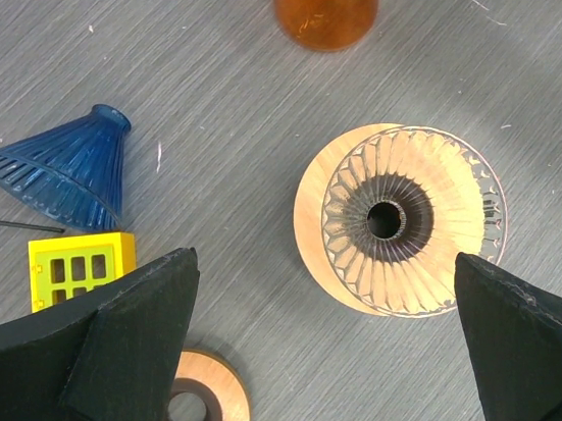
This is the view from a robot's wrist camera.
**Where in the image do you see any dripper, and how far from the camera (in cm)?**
(x=410, y=215), 27.4 centimeters

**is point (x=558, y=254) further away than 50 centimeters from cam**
No

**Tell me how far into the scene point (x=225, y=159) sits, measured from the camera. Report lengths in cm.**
37.0 centimeters

